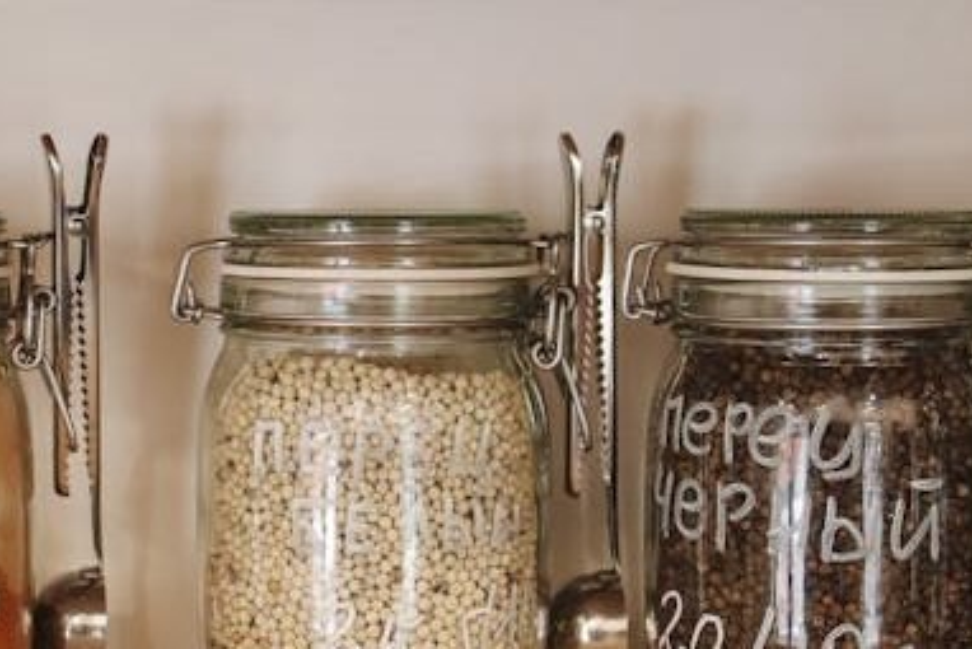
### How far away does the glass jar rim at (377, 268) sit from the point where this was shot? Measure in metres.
0.934

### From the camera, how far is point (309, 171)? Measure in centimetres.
104.6

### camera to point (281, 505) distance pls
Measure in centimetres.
93.1

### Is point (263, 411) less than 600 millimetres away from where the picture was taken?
No.

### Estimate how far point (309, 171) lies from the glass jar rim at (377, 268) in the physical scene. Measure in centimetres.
11.9

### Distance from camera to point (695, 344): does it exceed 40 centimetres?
Yes.

